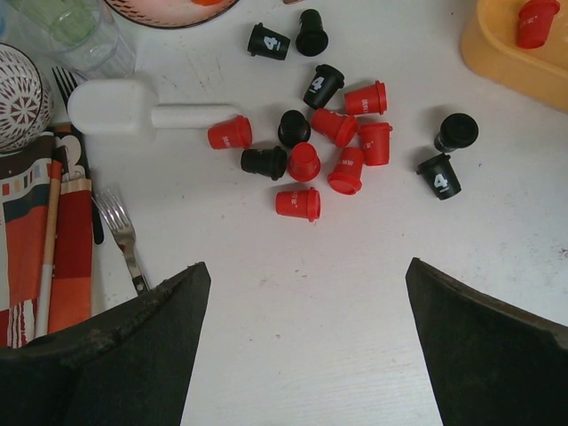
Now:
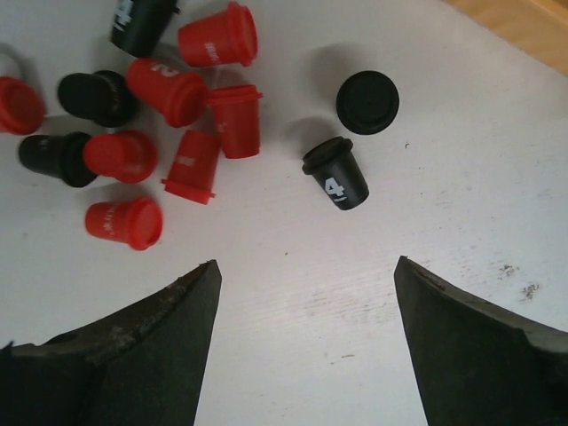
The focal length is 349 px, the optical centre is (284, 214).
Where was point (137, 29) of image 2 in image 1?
[323, 92]
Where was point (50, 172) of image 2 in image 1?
[261, 167]
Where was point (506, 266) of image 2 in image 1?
[563, 250]
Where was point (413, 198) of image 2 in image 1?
[488, 198]
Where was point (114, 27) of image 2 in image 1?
[309, 92]
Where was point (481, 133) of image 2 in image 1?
[529, 158]
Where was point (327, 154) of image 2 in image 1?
[434, 161]
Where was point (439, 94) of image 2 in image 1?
[498, 135]
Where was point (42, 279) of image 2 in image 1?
[228, 247]
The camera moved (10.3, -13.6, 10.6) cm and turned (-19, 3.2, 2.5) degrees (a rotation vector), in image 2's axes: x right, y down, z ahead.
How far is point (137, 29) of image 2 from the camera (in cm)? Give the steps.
In image 1: (323, 92)
Lens distortion: small
Corrected for the turn = (323, 92) rotated by (19, -3.2, -2.5) degrees = (300, -62)
Disparity in x = 300 - 137 = 163 px
Pixels from centre = 300 - 284 = 16 px
Depth = (focal length * move right - pixels from centre * move ahead) / disparity = (349 * 10.3 - 16 * 10.6) / 163 = (3594.7 - 169.6) / 163 = 3425.1 / 163 = 21.0 cm
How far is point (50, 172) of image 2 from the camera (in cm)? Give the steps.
In image 1: (261, 167)
Lens distortion: small
Corrected for the turn = (261, 167) rotated by (19, -3.2, -2.5) degrees = (233, 40)
Disparity in x = 233 - 50 = 183 px
Pixels from centre = 233 - 284 = -51 px
Depth = (focal length * move right - pixels from centre * move ahead) / disparity = (349 * 10.3 - (-51) * 10.6) / 183 = (3594.7 - (-540.6)) / 183 = 4135.3 / 183 = 22.6 cm
